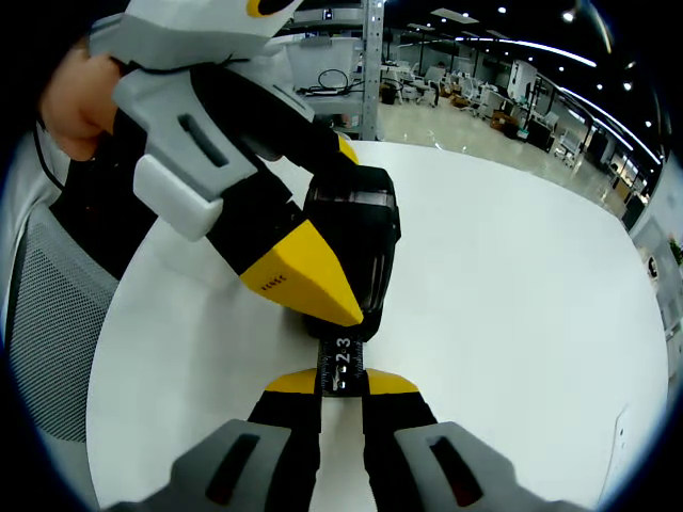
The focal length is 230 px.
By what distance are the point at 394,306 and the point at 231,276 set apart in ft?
0.428

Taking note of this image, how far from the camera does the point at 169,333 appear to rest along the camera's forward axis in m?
0.134

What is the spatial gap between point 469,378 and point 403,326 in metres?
0.060

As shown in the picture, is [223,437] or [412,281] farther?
[412,281]

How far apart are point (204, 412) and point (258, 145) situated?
17.7cm

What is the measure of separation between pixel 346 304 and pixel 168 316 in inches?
6.42

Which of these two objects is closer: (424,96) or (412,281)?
(412,281)

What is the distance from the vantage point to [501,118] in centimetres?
273.3

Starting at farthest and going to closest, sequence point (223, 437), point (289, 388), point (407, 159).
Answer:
point (407, 159), point (289, 388), point (223, 437)

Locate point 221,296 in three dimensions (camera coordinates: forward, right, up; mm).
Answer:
(157, -98, -26)

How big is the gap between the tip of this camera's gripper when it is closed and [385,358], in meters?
0.022

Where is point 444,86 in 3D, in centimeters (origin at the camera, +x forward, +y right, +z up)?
(348.7, 217.2, 388.7)

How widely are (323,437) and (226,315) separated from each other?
10.8 cm

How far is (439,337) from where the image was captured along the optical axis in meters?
0.140

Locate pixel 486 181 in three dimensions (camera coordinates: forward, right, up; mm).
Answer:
(267, 204, 118)

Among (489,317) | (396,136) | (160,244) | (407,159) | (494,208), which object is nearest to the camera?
(489,317)

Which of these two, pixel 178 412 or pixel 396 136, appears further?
pixel 396 136

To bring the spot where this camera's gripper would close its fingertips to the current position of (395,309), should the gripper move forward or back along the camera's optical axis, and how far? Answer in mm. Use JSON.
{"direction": "forward", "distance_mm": 28}

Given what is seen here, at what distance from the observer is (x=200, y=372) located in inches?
4.70

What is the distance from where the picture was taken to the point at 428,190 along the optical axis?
0.241 metres

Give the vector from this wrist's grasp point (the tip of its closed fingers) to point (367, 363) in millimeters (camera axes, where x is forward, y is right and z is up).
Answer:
(5, 10, -1)

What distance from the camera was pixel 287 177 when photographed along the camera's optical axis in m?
0.256

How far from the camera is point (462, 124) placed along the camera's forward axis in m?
2.861

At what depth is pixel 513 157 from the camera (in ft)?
7.443

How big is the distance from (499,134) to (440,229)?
4.380m

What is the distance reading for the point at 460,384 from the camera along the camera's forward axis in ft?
0.390

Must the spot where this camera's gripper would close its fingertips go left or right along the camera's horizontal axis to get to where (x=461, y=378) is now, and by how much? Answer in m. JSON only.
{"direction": "right", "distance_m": 0.073}
